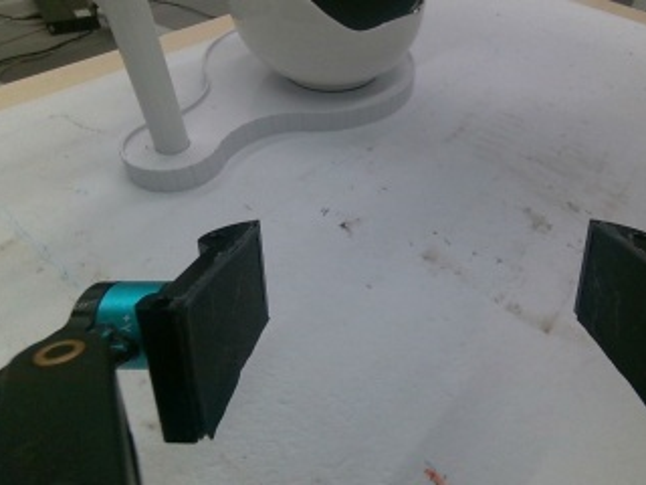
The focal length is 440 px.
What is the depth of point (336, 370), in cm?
19.1
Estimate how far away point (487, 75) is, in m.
0.39
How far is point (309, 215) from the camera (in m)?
0.25
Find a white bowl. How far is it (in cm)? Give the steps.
Location: (332, 55)
Endpoints: (247, 45), (408, 45)
Size in the image = 408 - 247 = 161 px
Actual size: about 10.8 cm
Distance = focal length * actual size / size in the image = 440 * 10.8 / 161 = 29.5 cm
